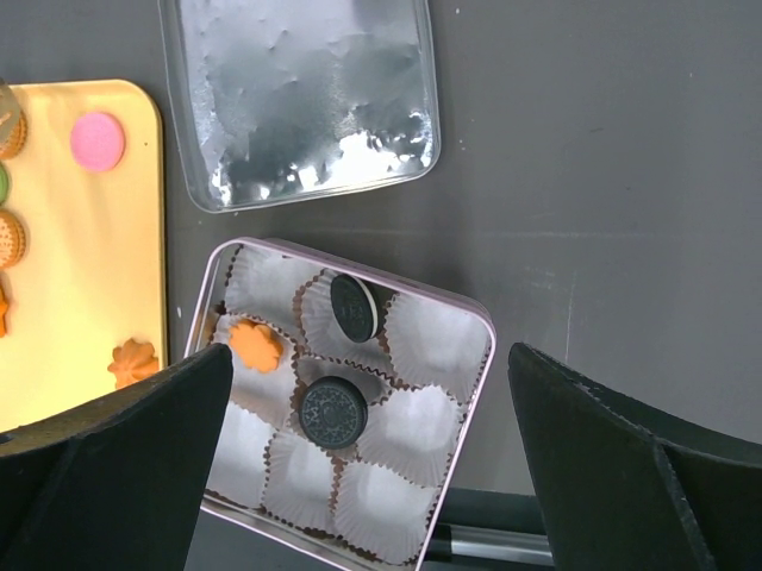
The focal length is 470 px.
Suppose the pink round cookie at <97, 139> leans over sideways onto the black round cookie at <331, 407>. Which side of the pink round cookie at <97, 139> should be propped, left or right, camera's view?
Right.
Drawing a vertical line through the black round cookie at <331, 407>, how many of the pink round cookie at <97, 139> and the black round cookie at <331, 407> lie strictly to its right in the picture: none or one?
None.
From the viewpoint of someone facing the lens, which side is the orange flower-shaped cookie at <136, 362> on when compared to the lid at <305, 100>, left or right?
Right.
